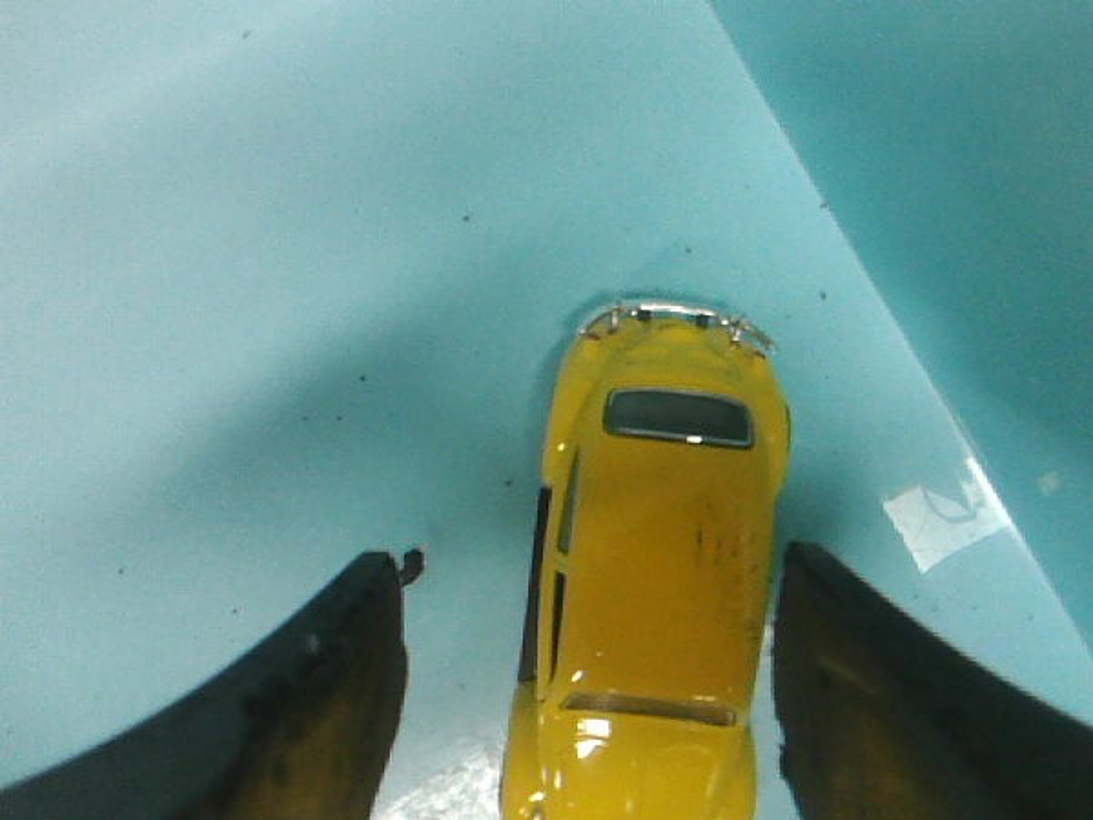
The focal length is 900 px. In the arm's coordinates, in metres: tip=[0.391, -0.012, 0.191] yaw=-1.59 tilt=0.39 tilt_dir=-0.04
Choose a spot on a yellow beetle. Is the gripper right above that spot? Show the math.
Yellow beetle: at (629, 773)
Going straight down, the gripper lands at: (573, 604)
Gap right in the image: about 0.012 m
Gap up in the image: about -0.029 m
Image right, in the arm's axes = (cos(yaw), sin(yaw)) = (cos(-1.59), sin(-1.59)) = (-0.019, -1.000)
Image up, in the arm's axes = (-sin(yaw), cos(yaw)) = (1.000, -0.019)
Move = gap right * image right + gap up * image up = 0.012 * (-0.019, -1.000) + (-0.029) * (1.000, -0.019) = (-0.029, -0.011) m
Target = tip + move = (0.391, -0.012) + (-0.029, -0.011) = (0.362, -0.023) m
Length of the move = sqrt((-0.029)^2 + (-0.011)^2) = 0.031 m
Lined up (within 0.02 m)? 0.031 >= 0.02, so no
